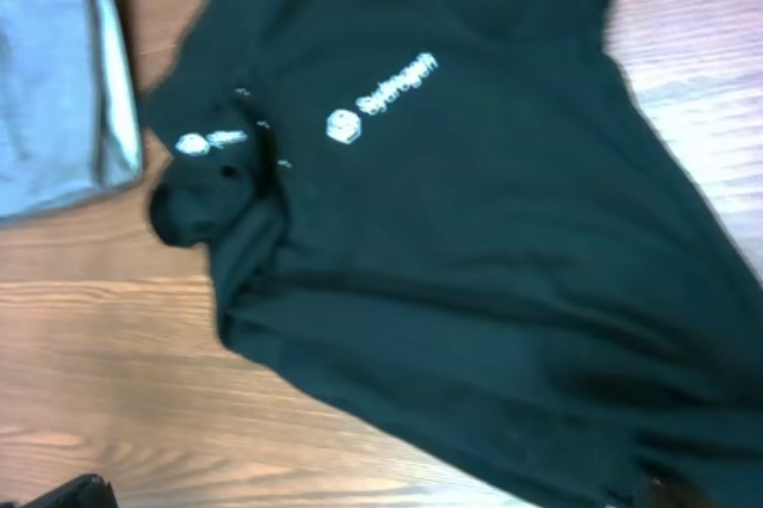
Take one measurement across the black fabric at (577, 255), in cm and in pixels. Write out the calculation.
Actual span ≈ 26.4 cm
Edges: (470, 473), (643, 123)
Span in the image = √((643 - 470)² + (473 - 123)²) = 390 px
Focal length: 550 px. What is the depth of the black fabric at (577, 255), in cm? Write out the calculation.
Depth = focal length · actual span / span in the image = 550 · 26.4 / 390 = 37.2 cm
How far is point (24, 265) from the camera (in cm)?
59.1
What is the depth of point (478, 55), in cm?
38.5
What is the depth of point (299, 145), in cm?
44.5
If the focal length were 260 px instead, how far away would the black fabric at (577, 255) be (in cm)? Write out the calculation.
Depth = focal length · actual span / span in the image = 260 · 26.4 / 390 = 17.6 cm
